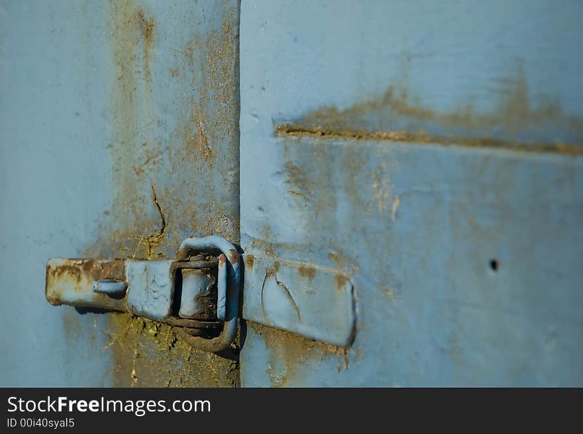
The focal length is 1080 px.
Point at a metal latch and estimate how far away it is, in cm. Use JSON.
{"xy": [161, 289], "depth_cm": 67.8}
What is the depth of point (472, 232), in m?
0.54
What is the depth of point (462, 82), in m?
0.54
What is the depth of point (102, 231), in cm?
75.2
